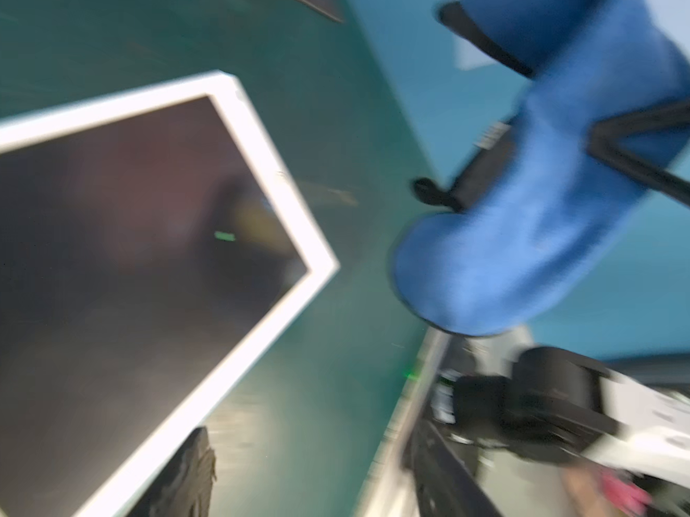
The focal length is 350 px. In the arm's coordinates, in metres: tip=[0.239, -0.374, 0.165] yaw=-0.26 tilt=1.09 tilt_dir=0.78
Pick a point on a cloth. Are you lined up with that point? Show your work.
Cloth: pixel (487, 264)
Where the gripper would land if it went straight down: (125, 409)
Offset right in the picture ≈ 0.139 m
Offset up in the picture ≈ 0.073 m
Picture right, in the arm's axes = (cos(yaw), sin(yaw)) = (cos(-0.26), sin(-0.26)) = (0.966, -0.257)
Picture up, in the arm's axes = (-sin(yaw), cos(yaw)) = (0.257, 0.966)
Move = offset right * picture right + offset up * picture up = 0.139 * (0.966, -0.257) + 0.073 * (0.257, 0.966) = (0.153, 0.035) m
Goal = tip + move = (0.239, -0.374) + (0.153, 0.035) = (0.392, -0.339) m
Distance to move = sqrt(0.153^2 + 0.035^2) = 0.157 m
Lined up (within 0.02 m)? 0.157 >= 0.02, so no
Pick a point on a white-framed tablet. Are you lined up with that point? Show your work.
White-framed tablet: pixel (70, 262)
Where the gripper would land if it went straight down: (125, 409)
Offset right in the picture ≈ -0.042 m
Offset up in the picture ≈ 0.069 m
Picture right, in the arm's axes = (cos(yaw), sin(yaw)) = (cos(-0.26), sin(-0.26)) = (0.966, -0.257)
Picture up, in the arm's axes = (-sin(yaw), cos(yaw)) = (0.257, 0.966)
Move = offset right * picture right + offset up * picture up = -0.042 * (0.966, -0.257) + 0.069 * (0.257, 0.966) = (-0.023, 0.077) m
Goal = tip + move = (0.239, -0.374) + (-0.023, 0.077) = (0.216, -0.297) m
Distance to move = sqrt((-0.023)^2 + 0.077^2) = 0.080 m
Lined up (within 0.02 m)? 0.080 >= 0.02, so no
